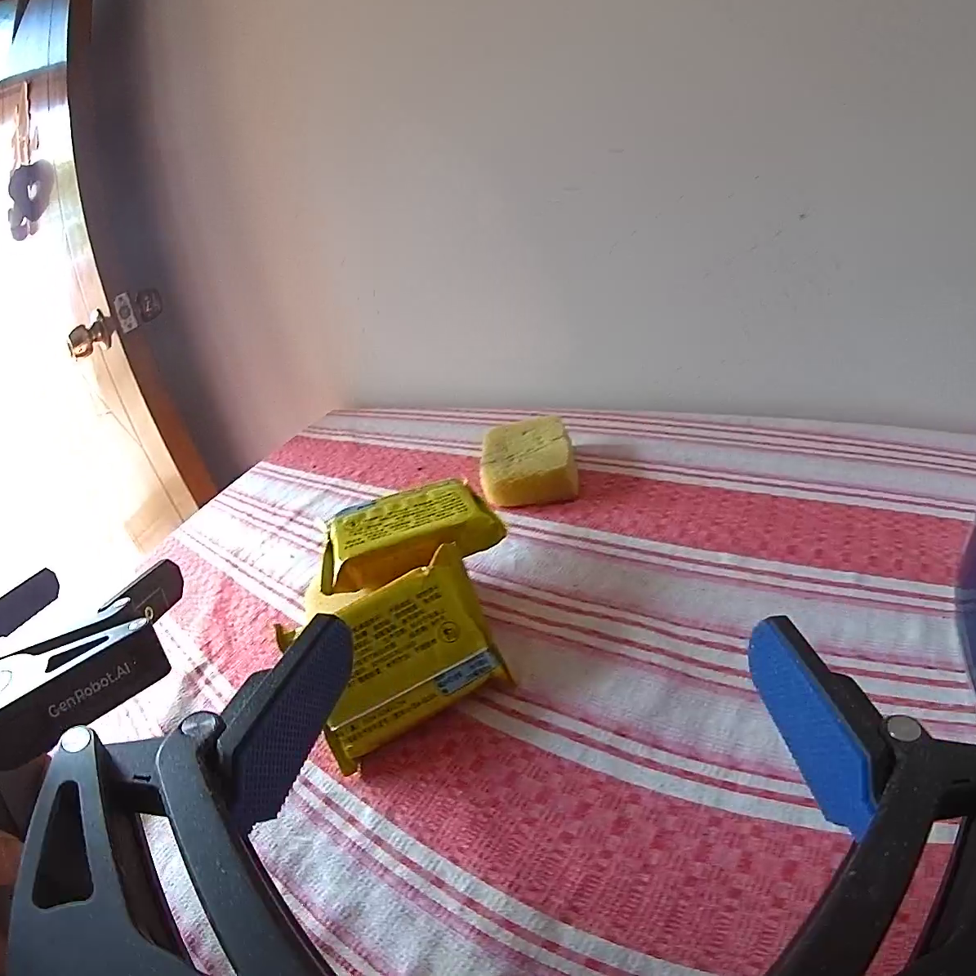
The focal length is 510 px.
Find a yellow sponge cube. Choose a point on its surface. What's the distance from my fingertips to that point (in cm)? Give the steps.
Where the fingertips would meet: pixel (555, 611), depth ~ 12.9 cm
Yellow sponge cube: pixel (527, 461), depth ~ 28.6 cm
Ahead = object depth - fingertip depth = 28.6 - 12.9 = 15.7 cm
Right of the fingertips ~ -1.5 cm
Down from the fingertips ~ -4.2 cm
Total distance = sqrt(ahead**2 + right**2 + down**2) = sqrt(15.7**2 + (-1.5)**2 + (-4.2)**2) = 16.3 cm
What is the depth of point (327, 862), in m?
0.12
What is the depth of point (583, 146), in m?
0.28
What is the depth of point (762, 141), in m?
0.23
